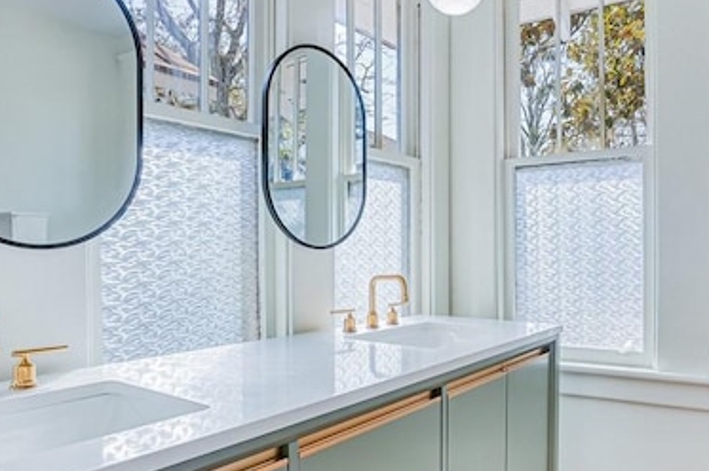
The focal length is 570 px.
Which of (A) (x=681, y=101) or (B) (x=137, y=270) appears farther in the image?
(A) (x=681, y=101)

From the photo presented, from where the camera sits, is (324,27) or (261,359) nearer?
(261,359)

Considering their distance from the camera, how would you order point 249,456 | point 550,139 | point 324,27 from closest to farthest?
point 249,456
point 324,27
point 550,139

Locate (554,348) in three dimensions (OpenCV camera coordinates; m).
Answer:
(0.74, 0.42, 2.03)

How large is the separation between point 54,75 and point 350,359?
0.99 metres

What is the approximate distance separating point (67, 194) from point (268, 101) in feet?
2.34

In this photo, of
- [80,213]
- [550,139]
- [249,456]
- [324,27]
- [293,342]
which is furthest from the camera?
[550,139]

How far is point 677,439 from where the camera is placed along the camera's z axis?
2.10 metres

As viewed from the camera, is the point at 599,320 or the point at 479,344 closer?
the point at 479,344

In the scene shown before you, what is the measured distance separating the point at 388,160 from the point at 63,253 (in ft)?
4.61

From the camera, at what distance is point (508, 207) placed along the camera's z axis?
2.67m

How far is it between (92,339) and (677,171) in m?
2.08

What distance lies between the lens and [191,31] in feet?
5.91

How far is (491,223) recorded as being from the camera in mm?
2686

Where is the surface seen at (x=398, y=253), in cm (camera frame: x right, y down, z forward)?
(21, 9, 260)

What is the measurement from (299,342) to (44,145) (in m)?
0.85

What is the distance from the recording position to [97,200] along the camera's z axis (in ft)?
5.01

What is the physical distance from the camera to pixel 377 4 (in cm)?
256

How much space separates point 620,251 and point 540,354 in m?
0.70

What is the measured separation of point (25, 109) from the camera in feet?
4.72

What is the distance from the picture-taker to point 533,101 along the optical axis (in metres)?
2.63

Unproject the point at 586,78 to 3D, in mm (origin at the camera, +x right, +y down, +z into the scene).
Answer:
(1032, -694, 2453)

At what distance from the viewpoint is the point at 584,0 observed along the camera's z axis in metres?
2.48
